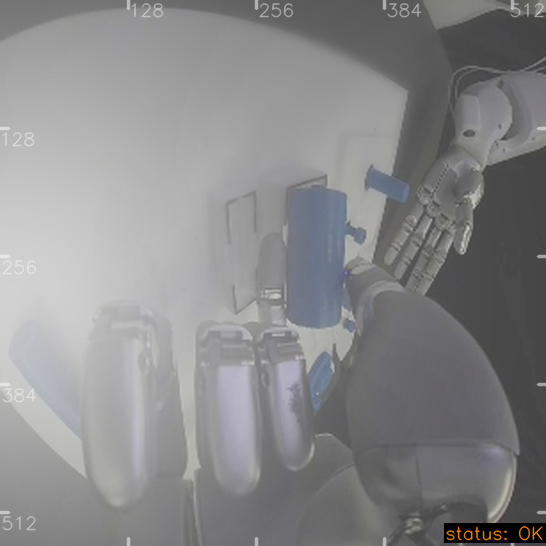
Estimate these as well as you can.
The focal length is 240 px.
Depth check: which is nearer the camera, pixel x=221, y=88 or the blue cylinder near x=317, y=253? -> pixel x=221, y=88
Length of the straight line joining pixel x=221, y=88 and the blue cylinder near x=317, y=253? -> 7.6 centimetres
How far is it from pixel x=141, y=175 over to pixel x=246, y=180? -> 5.4 centimetres
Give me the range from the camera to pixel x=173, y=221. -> 10.1 centimetres
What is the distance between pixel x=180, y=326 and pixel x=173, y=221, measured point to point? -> 4.5 centimetres
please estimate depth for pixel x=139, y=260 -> 9.4 centimetres
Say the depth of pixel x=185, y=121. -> 8.9 centimetres
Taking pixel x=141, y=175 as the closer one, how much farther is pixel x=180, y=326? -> 3.8 centimetres
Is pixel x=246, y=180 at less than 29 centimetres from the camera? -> yes
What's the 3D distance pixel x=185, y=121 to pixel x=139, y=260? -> 4.9 centimetres
